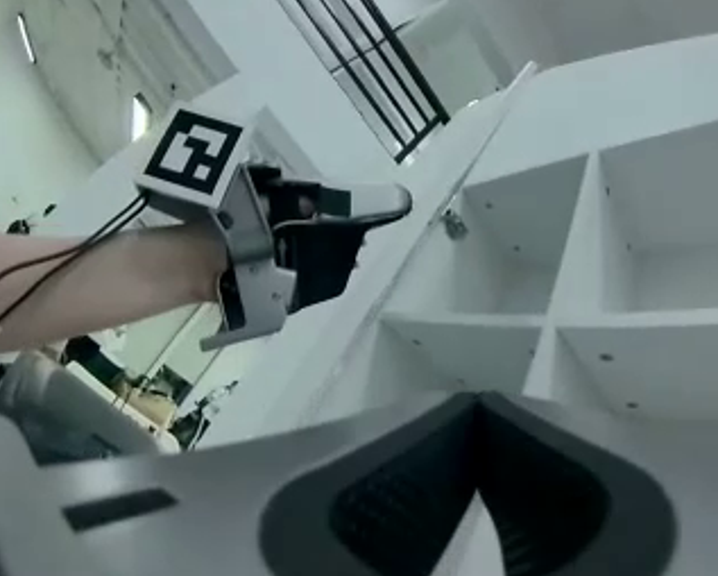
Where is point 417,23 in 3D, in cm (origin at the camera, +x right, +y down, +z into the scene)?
(41.2, -252.3, 269.6)

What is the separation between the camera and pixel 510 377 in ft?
1.446

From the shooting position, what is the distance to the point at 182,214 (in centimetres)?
24.5

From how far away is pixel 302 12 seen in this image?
1.884m

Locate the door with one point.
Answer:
(372, 275)

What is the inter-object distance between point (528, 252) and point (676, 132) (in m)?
0.396

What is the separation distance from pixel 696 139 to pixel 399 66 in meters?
2.631

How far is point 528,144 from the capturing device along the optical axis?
112.1 centimetres

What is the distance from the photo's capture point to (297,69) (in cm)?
162.6

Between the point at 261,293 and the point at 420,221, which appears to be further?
the point at 420,221

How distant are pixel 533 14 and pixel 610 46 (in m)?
1.074

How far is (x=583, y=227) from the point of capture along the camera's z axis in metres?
0.334

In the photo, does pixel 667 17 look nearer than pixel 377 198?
No

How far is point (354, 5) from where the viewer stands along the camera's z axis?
2.075 meters

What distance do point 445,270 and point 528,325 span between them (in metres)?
0.291

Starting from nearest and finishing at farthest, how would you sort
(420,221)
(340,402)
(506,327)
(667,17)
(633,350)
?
(633,350) < (506,327) < (340,402) < (420,221) < (667,17)

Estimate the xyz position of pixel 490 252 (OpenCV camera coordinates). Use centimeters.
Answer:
(26.9, -6.9, 67.1)

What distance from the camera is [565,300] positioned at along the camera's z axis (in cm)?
29.4
